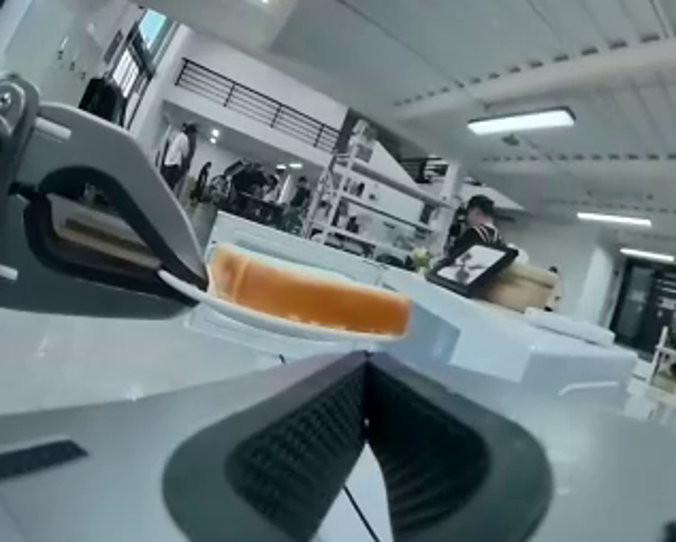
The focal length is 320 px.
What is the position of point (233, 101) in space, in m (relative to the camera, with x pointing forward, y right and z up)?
(4.471, -1.703, 2.563)

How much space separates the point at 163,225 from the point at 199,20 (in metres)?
3.878

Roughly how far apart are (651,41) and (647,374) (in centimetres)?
213.9

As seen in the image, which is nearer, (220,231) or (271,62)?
(220,231)

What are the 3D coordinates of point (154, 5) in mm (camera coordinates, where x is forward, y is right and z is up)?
(2502, -2108, 2705)

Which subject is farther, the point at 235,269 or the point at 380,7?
the point at 380,7

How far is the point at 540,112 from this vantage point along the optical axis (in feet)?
6.891

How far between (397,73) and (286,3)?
1421mm

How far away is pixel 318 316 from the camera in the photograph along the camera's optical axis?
0.142 m

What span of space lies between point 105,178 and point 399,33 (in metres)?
2.989

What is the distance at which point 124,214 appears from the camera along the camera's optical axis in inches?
5.25

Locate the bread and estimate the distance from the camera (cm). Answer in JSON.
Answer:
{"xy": [306, 293], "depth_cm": 14.4}

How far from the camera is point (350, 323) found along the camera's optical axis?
144mm

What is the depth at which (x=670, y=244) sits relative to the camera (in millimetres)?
3365

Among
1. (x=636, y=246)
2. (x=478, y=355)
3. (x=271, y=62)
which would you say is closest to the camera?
(x=478, y=355)

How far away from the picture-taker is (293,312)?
14.3 centimetres

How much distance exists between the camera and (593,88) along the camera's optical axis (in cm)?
186.8

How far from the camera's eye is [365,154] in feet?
11.592
